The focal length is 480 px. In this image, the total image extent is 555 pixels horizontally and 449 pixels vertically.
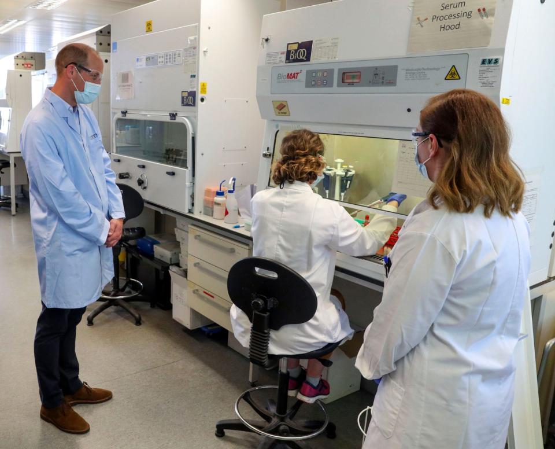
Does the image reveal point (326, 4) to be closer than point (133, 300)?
Yes

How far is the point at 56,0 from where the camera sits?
188 inches

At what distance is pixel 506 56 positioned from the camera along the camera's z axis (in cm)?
154

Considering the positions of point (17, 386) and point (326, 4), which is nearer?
point (326, 4)

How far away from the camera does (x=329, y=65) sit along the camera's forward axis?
6.88 ft

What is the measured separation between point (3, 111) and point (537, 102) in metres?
6.88

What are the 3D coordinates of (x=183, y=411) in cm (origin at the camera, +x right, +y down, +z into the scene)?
(-46, 91, 237)

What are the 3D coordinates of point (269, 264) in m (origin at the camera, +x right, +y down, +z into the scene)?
(-0.03, 0.14, 1.71)

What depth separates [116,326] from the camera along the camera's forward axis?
324 centimetres

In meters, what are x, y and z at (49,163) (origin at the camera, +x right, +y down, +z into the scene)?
(-0.91, -0.24, 1.92)

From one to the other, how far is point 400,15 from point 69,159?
144 cm

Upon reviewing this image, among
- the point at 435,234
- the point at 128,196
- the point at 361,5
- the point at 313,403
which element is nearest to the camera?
the point at 435,234

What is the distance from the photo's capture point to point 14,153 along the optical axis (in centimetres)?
609

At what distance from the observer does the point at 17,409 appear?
2305 millimetres

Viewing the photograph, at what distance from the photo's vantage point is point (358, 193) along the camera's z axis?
2.22m

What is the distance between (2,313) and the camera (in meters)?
3.35

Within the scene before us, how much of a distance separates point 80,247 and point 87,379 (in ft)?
3.02

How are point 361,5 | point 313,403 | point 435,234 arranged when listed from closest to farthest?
point 435,234 < point 361,5 < point 313,403

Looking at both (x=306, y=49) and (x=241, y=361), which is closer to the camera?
(x=306, y=49)

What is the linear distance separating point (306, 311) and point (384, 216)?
1.91 feet

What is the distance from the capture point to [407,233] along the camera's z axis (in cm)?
115

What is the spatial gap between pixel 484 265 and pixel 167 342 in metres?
2.38

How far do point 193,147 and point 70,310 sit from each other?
1.19 metres
